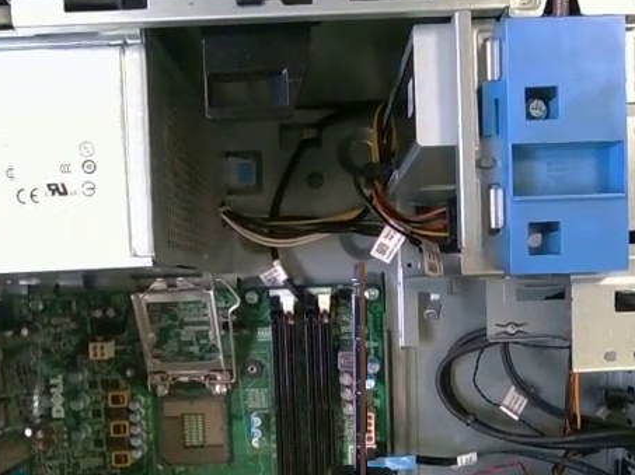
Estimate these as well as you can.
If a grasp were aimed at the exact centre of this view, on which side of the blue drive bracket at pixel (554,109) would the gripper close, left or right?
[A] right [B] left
[B]

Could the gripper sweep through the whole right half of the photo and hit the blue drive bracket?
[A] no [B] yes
[B]

